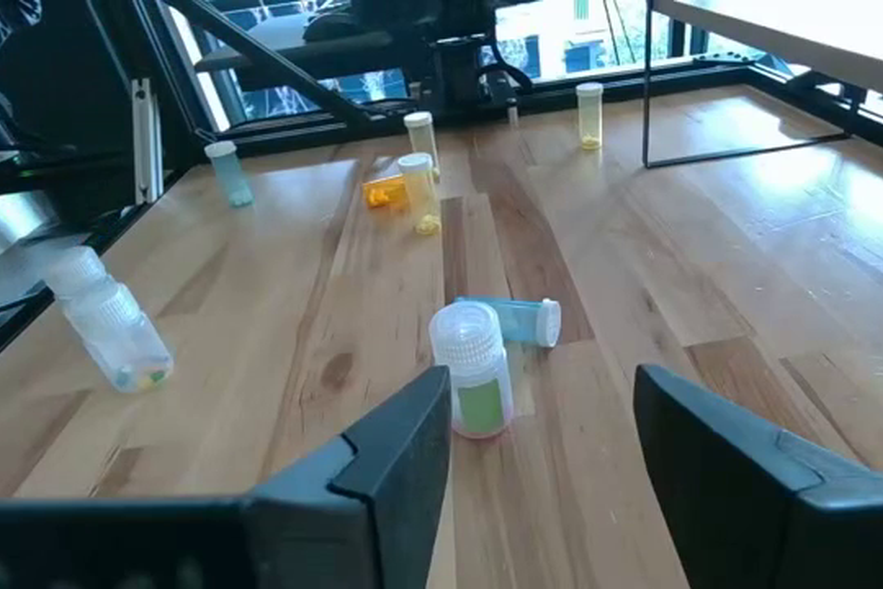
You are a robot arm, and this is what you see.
[request] Before approaching the pale yellow bottle seen at (x=416, y=164), how far must I move horizontally and vertically to be lined up? In mm, please. Leave out the unit. Use signs: + is left and down.
[reply] (76, -7)
[request] Tell me how much farther the gripper must advance to line up with the white cap seen at (x=463, y=326). In mm, please. Leave out the unit.
[reply] 117
[request] Tell me whether the jaws would still fall short of the pale yellow bottle seen at (x=416, y=164) once pushed 500 mm along their axis. Write 1 for yes and 0 for no.
[reply] 0
[request] Relative to the TCP, is the white cap seen at (x=463, y=326) off to the right? Write 1 for yes and 0 for no.
[reply] 0
